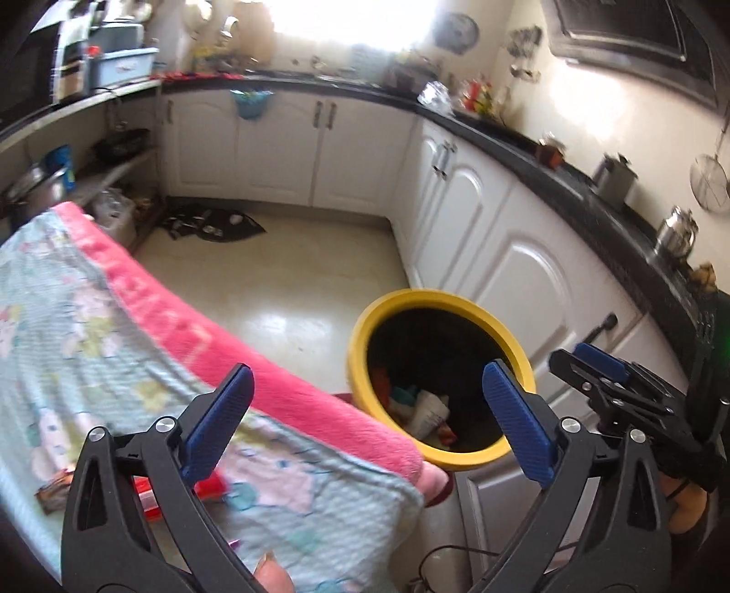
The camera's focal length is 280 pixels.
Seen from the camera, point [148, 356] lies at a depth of 7.7 in.
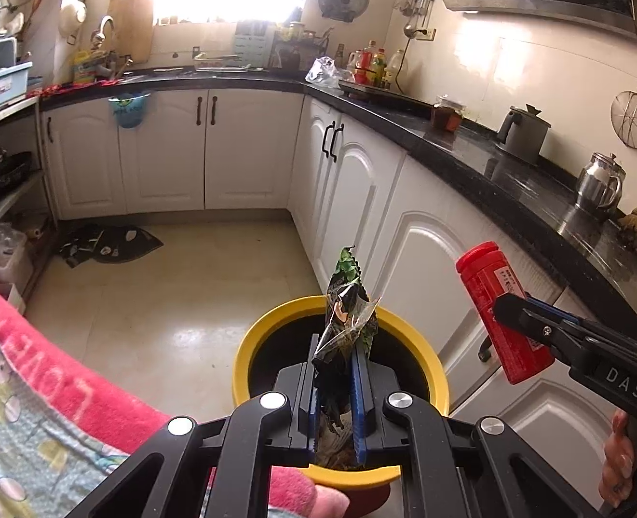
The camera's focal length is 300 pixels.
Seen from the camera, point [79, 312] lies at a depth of 33.7 in.
